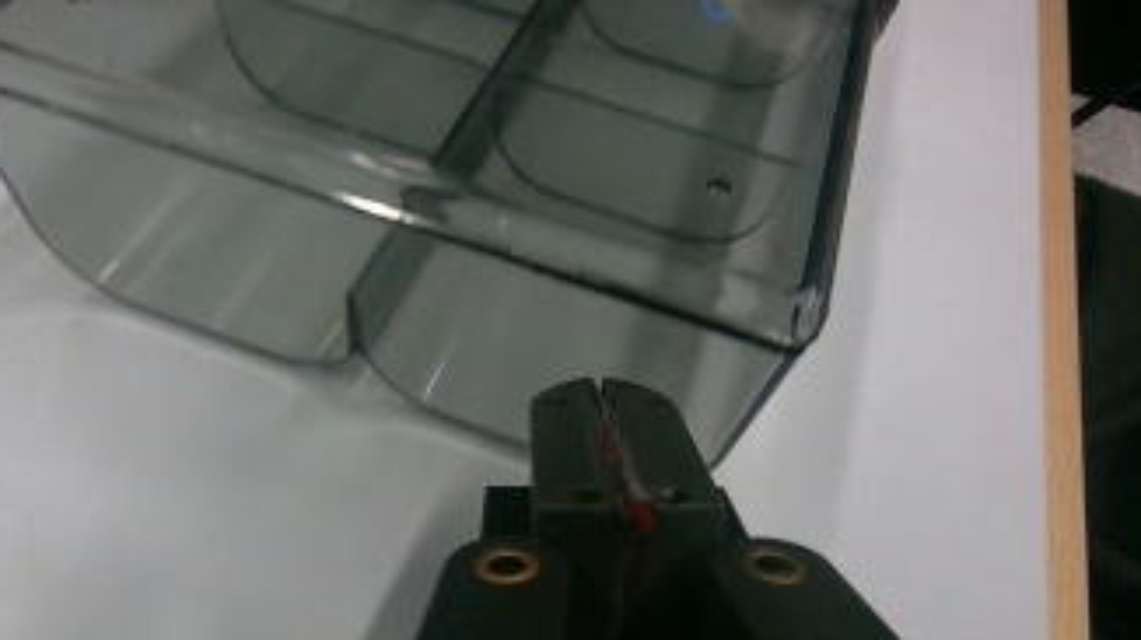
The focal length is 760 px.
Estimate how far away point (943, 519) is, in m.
0.14
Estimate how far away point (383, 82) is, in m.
0.18
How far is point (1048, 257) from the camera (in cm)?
17.6
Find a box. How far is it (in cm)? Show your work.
Location: (218, 264)
Opposite edges: (36, 232), (838, 232)
Apparent size = 838 - 36 = 802 px
True size ~ 12.6 cm
Distance = focal length * true size / apparent size = 760 * 12.6 / 802 = 11.9 cm
